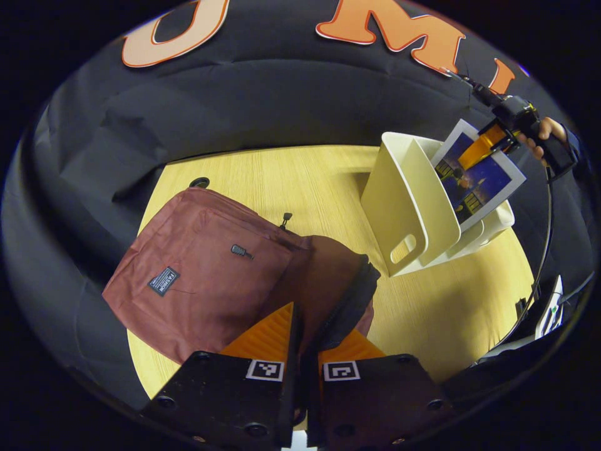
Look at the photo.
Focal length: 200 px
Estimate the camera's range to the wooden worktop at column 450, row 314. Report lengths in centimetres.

approx. 30.0cm

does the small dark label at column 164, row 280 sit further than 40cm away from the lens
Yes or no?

no

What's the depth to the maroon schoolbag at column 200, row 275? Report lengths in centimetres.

approx. 26.8cm

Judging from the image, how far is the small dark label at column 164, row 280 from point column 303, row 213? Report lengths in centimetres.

approx. 30.8cm

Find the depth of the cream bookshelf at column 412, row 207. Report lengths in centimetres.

approx. 26.7cm

